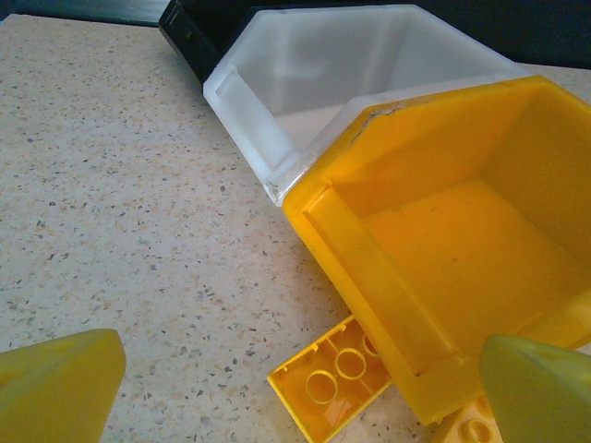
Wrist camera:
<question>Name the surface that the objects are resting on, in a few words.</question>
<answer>A pale speckled tabletop or counter</answer>
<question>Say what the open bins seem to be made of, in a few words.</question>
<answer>Hard plastic</answer>
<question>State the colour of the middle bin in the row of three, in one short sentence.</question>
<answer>The middle bin is white.</answer>
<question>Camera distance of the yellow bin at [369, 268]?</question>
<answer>About 15.8 cm.</answer>
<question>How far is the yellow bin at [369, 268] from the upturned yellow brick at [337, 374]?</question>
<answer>About 4.6 cm, straight-line.</answer>
